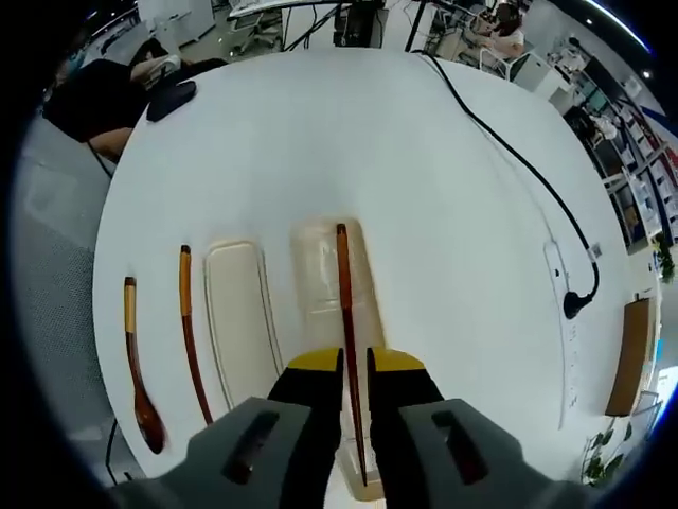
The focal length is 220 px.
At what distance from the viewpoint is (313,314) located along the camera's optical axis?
15.3 centimetres

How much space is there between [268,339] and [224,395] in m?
0.066

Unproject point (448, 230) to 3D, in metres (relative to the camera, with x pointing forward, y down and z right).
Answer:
(0.193, -0.016, 0.091)

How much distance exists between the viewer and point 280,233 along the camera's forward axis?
17.6cm

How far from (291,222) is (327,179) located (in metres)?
0.052

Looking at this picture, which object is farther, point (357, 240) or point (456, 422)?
point (357, 240)

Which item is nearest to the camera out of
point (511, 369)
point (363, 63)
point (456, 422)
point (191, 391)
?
point (456, 422)

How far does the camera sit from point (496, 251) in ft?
0.632

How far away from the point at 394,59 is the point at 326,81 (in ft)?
0.557

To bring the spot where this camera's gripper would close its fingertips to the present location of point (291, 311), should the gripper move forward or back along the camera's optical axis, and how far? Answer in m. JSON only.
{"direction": "forward", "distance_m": 0.029}

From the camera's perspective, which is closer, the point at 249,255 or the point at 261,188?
the point at 249,255

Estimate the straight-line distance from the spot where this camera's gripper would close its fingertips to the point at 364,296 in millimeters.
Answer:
37

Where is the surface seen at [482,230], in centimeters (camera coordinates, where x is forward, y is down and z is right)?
(19.8, -1.7, 13.3)

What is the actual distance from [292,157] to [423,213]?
13.5cm

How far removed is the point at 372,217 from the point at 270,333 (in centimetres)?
12.4

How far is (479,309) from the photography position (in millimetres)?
172

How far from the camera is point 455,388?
0.148m

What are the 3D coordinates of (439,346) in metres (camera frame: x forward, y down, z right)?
(0.159, 0.080, 0.072)

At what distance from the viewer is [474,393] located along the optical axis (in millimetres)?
147

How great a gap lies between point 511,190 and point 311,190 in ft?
0.788

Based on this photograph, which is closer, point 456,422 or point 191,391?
point 456,422

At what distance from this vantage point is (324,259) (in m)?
0.165

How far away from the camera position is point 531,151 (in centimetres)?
26.7

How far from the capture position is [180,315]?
14.3 centimetres

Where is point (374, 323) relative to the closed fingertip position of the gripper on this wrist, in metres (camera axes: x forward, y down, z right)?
(0.026, -0.001, 0.006)

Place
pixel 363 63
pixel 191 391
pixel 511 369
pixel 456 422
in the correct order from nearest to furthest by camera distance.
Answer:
pixel 456 422 → pixel 191 391 → pixel 511 369 → pixel 363 63

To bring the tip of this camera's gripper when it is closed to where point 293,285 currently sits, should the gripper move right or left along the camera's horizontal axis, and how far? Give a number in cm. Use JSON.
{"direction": "left", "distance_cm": 5.4}
